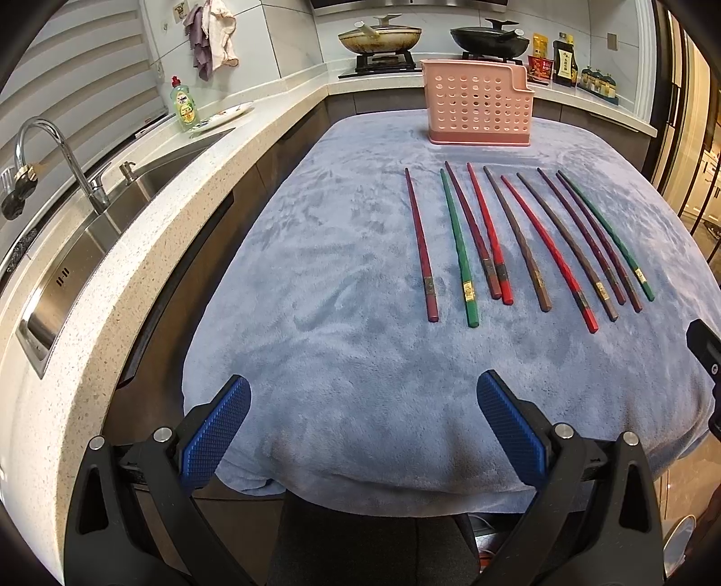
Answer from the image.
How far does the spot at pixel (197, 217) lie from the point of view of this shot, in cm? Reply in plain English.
The distance from the camera to the spot at pixel (197, 217) is 28.2 centimetres.
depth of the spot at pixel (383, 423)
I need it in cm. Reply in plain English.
From the lens, the spot at pixel (383, 423) is about 16.0 centimetres away.
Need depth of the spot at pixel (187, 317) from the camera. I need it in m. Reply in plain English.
From where the picture was taken, the spot at pixel (187, 317) is about 0.287 metres away.
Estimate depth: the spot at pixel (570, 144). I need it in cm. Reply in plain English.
From the lens, the spot at pixel (570, 144) is about 37.2 centimetres away.
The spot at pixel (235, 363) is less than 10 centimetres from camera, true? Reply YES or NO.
NO
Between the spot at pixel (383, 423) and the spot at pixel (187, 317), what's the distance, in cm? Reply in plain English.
A straight line from the spot at pixel (383, 423) to the spot at pixel (187, 317) would be 26.3 centimetres long.
